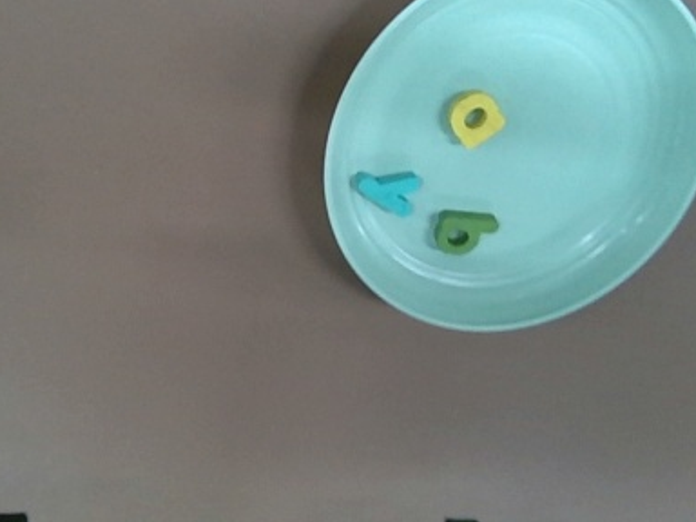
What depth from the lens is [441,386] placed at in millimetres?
454

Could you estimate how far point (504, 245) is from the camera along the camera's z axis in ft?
1.331

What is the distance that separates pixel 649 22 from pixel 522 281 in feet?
0.487

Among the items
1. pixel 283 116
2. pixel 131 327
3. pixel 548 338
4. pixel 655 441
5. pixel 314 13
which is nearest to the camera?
pixel 314 13

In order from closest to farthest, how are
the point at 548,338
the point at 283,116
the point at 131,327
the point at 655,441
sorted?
the point at 283,116
the point at 131,327
the point at 548,338
the point at 655,441

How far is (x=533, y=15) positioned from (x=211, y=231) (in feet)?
0.635

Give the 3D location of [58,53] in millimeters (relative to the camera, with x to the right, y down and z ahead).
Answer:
(-136, -98, 321)

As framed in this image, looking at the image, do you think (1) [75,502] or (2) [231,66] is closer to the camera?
(2) [231,66]

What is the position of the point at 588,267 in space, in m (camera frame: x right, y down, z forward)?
(0.135, 0.004, 0.409)

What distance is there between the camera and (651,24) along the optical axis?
1.131ft

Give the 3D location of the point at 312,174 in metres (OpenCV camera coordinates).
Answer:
(-0.019, -0.045, 0.372)

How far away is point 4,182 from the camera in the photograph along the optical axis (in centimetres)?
34.6

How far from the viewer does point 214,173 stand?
0.362 metres

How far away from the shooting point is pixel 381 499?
1.626ft

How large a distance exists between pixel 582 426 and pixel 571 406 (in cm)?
2.1

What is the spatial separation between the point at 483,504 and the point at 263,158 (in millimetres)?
309

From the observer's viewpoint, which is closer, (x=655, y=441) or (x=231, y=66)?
(x=231, y=66)

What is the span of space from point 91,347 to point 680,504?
0.446m

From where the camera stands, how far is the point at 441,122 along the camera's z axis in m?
0.363

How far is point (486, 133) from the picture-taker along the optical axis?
1.183ft

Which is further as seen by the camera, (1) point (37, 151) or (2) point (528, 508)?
(2) point (528, 508)

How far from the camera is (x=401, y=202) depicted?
0.374 m

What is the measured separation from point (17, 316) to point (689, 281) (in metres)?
0.400
